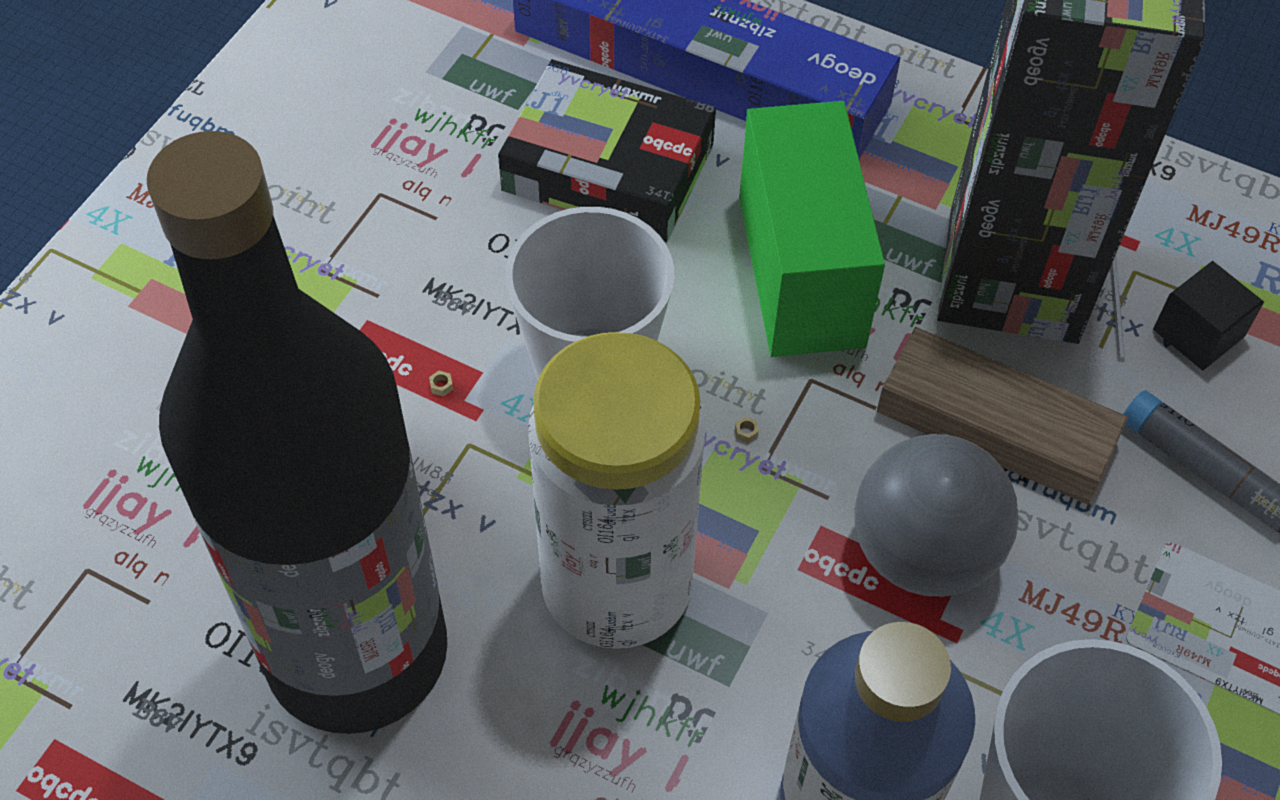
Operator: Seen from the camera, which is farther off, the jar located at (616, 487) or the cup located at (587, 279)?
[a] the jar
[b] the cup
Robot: [b] the cup
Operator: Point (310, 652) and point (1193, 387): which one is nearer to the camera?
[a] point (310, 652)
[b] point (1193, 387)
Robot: [a] point (310, 652)
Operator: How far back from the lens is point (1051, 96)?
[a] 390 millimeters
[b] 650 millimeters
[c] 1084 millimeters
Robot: [b] 650 millimeters
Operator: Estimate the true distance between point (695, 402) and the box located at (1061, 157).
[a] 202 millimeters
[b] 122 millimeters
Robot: [a] 202 millimeters
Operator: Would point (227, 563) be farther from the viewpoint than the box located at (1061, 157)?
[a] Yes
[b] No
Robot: [b] No
